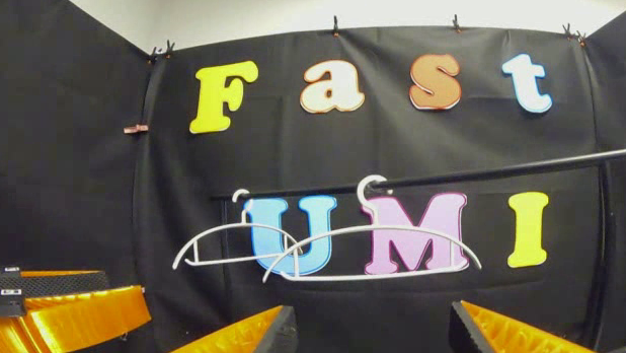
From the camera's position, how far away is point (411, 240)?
35.61 inches

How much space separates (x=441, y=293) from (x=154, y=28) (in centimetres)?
232.8

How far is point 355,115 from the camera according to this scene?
103.7cm

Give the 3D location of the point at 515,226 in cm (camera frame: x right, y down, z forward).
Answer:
(61.7, 18.8, 85.5)

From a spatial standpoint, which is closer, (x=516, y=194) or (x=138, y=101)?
(x=516, y=194)

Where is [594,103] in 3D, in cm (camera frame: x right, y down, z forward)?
(107.8, -31.1, 88.0)

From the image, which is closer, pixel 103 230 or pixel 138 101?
pixel 103 230

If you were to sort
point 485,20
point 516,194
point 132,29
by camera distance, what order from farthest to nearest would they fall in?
point 132,29 → point 485,20 → point 516,194

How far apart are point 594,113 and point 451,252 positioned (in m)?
0.85

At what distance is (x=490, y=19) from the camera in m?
1.07

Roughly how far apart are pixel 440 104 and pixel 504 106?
241 millimetres

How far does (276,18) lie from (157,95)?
0.86 m

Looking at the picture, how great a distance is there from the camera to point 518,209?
862 mm

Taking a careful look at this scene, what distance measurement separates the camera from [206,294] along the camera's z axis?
1.06m

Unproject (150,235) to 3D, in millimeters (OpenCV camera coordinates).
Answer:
(-603, 248, 1070)

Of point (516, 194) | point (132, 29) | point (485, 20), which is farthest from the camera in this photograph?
point (132, 29)

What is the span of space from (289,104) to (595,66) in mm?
1263

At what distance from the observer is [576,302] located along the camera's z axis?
2.419 feet

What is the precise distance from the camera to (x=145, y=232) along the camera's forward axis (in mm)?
1070

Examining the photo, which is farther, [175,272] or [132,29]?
[132,29]

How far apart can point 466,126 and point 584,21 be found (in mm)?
1469

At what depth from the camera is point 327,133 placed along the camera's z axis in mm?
1037

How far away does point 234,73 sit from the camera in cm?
115.7
